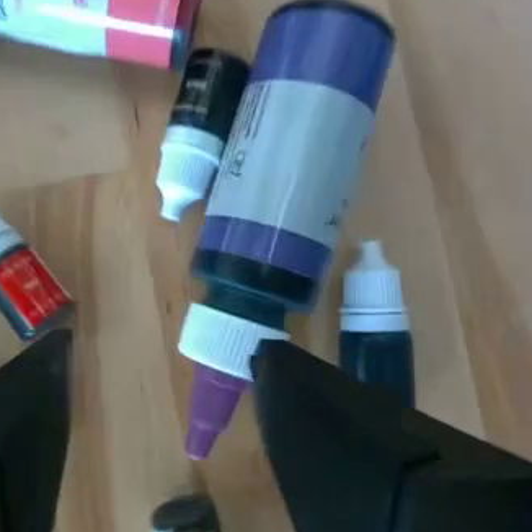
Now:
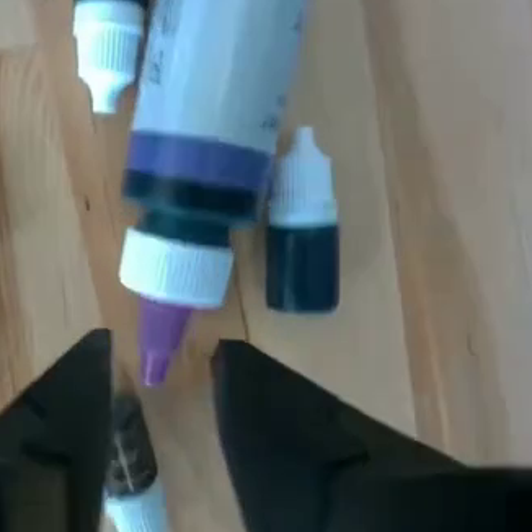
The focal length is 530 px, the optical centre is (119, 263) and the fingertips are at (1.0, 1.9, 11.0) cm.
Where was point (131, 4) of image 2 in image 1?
[215, 137]
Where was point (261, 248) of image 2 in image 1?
[335, 353]
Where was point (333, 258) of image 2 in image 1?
[407, 364]
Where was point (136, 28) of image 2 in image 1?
[214, 157]
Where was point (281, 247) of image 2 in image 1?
[354, 352]
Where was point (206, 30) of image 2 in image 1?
[281, 132]
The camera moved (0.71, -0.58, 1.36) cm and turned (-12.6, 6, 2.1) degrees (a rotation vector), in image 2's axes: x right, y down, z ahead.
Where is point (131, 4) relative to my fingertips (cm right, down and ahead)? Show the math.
Match in image 1: (215, 137)
Lens distortion: small
Corrected for the turn = (215, 137) rotated by (12.6, -6, -2.1) degrees = (157, 5)
Shift in x = 157 - 131 = 26 px
Pixels from centre = 157 - 119 = 38 px
Depth = (focal length * move right - pixels from centre * move ahead) / shift = (530 * 0.71 - 38 * 1.36) / 26 = (376.3 - 51.68) / 26 = 324.62 / 26 = 12.5 cm
Right of the camera = (x - centre x) * depth / focal length = (131 - 119) * 12.5 / 530 = 0.3 cm
Down from the camera = (y - centre y) * depth / focal length = (4 - 263) * 12.5 / 530 = -6.1 cm
From the fingertips = (right, down, depth) - fingertips = (0.3, -6.1, 12.5) - (1.0, 1.9, 11.0) = (-0.7, -8.0, 1.5) cm
If I closed now, would that point be between the fingertips? no
